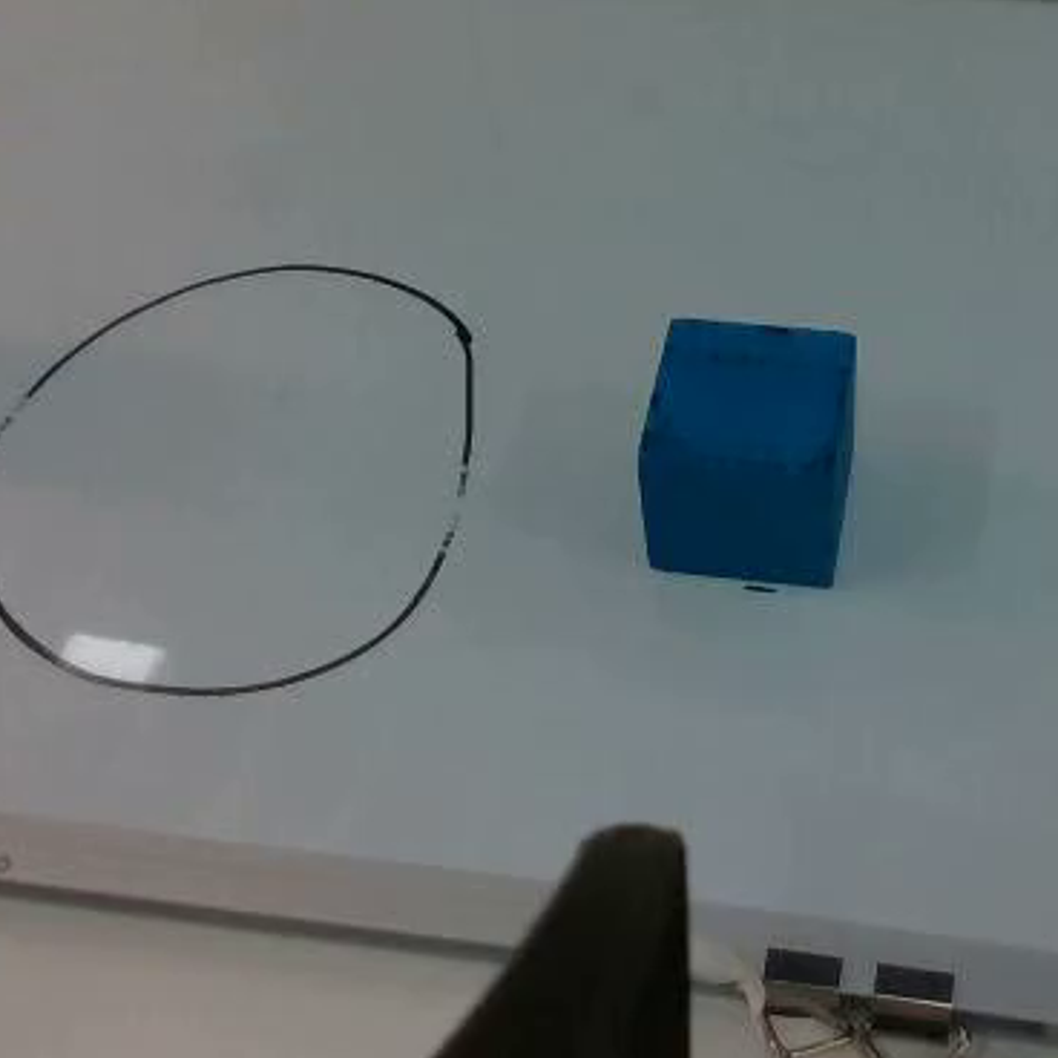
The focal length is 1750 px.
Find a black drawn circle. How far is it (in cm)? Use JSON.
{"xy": [300, 268], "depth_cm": 56.1}
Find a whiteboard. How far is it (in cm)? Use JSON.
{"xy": [314, 493], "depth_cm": 50.0}
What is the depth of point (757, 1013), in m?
0.397
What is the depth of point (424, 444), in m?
0.510
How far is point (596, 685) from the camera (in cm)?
45.5
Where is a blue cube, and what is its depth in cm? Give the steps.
Position in the image: (748, 429)
Opposite edges: (735, 577), (756, 325)
Apparent size = sqrt((756 - 735)**2 + (577 - 325)**2) = 253 px
True size ~ 6.8 cm
Depth = focal length * true size / apparent size = 1750 * 6.8 / 253 = 47.0 cm
